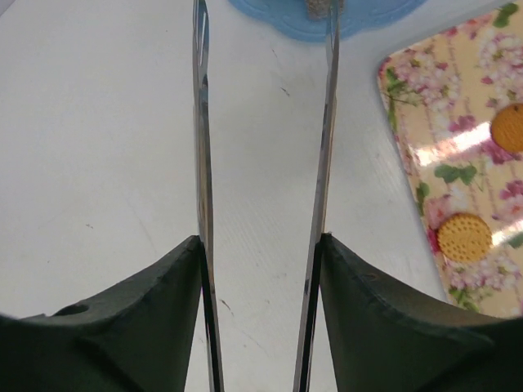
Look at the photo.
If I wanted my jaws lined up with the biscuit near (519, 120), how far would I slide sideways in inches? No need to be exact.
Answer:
9 inches right
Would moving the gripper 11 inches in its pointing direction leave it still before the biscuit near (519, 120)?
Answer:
No
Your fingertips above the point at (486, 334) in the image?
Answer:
Yes
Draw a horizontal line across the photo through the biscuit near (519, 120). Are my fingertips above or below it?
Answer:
Below
